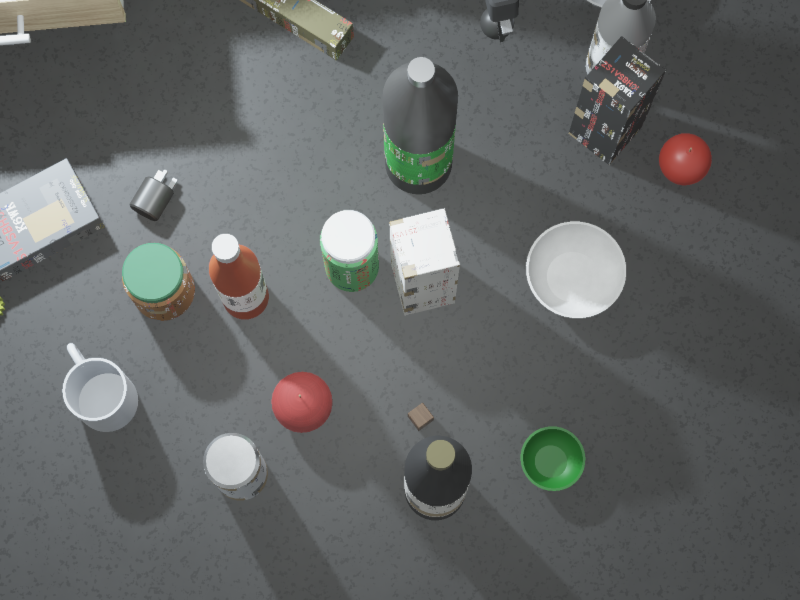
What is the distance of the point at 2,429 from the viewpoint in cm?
192.2

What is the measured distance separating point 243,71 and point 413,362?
455 mm

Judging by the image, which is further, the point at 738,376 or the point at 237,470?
the point at 738,376

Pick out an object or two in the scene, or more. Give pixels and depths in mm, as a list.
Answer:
- bottle [238, 278]: 1801 mm
- block [420, 416]: 1901 mm

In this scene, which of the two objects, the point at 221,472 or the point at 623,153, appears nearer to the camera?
the point at 221,472

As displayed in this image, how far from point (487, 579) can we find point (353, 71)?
0.687 m

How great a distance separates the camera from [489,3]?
1.779m

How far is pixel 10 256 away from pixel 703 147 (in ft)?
2.914

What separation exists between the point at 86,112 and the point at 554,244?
64.0 centimetres

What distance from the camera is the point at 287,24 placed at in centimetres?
203.3

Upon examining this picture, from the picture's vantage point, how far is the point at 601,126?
1.917m

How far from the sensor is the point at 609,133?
6.289ft

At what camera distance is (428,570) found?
1878mm

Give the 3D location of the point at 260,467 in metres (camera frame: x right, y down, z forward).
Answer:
(-0.164, 0.197, 1.809)

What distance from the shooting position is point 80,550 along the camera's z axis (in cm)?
188.5

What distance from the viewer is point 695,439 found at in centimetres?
191.7

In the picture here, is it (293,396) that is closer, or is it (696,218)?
(293,396)

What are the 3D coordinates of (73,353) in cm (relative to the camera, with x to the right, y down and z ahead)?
(-39.8, 6.5, 187.0)
